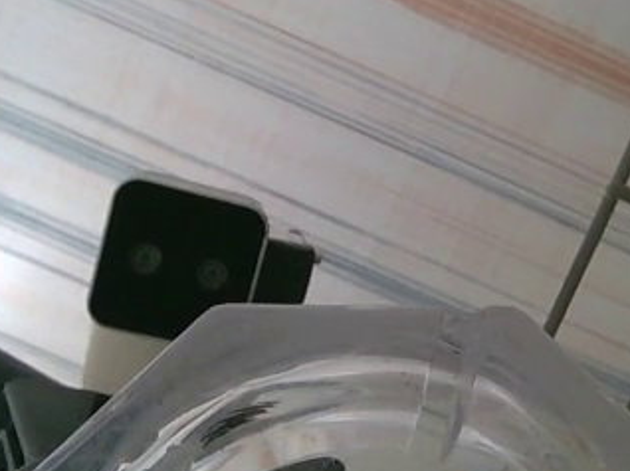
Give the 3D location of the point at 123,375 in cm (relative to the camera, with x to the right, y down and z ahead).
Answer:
(-5.1, 3.8, 21.2)

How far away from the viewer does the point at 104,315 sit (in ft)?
0.689

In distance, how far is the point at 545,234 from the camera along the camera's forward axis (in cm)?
62.5

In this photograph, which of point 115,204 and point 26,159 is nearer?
point 115,204

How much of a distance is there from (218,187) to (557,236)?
0.912ft

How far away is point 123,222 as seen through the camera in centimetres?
20.7

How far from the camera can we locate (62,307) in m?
0.672

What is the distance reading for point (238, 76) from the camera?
62.5 cm

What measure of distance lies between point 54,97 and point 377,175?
269mm

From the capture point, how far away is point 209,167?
0.640 m

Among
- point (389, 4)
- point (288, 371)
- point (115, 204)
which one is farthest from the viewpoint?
point (389, 4)

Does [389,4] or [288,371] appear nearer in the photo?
[288,371]

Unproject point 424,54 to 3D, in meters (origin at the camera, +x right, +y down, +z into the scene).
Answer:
(0.086, -0.141, 0.607)

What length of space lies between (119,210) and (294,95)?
1.417ft

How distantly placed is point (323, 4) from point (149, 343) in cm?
45.0

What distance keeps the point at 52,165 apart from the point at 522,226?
387 mm

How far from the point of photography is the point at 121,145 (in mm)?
643

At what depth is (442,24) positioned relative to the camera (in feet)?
1.973

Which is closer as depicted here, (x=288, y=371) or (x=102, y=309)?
(x=288, y=371)

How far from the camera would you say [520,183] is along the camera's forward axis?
61.9 cm

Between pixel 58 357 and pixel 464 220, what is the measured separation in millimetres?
365

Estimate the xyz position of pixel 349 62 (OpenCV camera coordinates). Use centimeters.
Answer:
(2.8, -13.6, 61.4)

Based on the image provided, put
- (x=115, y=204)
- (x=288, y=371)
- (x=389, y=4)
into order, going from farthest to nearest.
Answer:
(x=389, y=4) > (x=115, y=204) > (x=288, y=371)
